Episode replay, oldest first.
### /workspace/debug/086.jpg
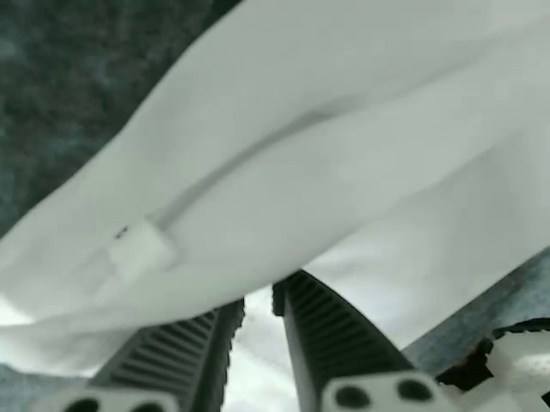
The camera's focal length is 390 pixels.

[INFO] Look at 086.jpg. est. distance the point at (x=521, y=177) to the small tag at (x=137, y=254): 133 millimetres
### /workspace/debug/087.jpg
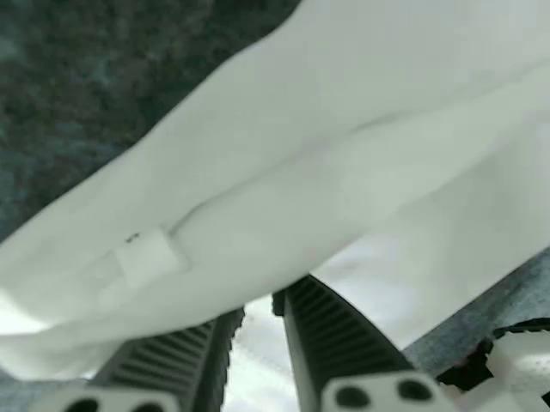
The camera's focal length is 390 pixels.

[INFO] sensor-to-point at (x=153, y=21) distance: 78 millimetres
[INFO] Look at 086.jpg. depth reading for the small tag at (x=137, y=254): 128 millimetres
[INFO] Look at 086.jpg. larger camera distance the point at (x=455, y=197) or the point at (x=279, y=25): The point at (x=455, y=197)
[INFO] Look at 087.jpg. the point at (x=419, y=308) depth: 163 millimetres
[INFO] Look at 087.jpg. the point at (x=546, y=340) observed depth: 215 millimetres
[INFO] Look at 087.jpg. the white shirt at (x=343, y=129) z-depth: 132 millimetres
